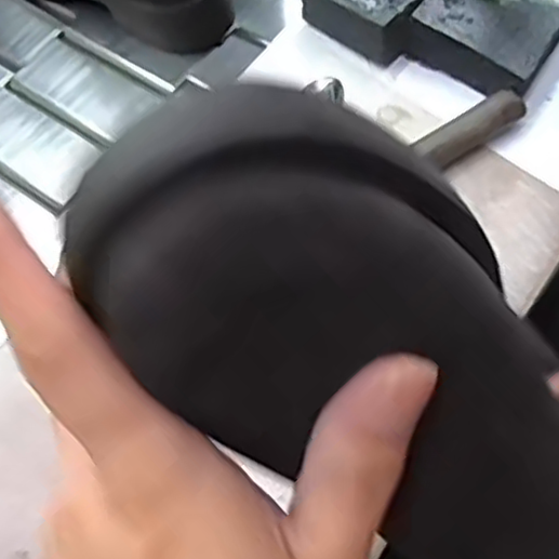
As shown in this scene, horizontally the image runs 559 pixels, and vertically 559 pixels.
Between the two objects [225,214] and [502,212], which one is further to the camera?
[502,212]

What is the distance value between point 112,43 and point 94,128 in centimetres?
8.4

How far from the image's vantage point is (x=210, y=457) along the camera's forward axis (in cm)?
17.2

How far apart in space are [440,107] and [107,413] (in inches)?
15.09

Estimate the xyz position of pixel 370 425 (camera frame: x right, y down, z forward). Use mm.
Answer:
(21, 34, 163)

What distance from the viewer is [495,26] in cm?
47.5

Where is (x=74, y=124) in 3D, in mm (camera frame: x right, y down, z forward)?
(-160, -119, 594)

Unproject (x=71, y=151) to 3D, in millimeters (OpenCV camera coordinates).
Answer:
(-159, -96, 581)

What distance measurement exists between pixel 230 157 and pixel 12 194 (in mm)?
458

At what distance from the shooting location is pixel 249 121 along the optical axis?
0.155 m

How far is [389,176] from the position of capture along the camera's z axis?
6.85 inches

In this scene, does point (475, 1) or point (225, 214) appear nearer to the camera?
point (225, 214)

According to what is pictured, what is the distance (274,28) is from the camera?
1.998 ft

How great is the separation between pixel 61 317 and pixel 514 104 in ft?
1.211

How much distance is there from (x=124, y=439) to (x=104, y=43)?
20.79 inches

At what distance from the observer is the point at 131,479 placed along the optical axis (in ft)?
0.546

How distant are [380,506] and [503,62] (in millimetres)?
370

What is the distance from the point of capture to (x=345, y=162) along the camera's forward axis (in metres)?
0.165

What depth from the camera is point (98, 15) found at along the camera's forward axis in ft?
2.107

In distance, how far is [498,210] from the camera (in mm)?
445
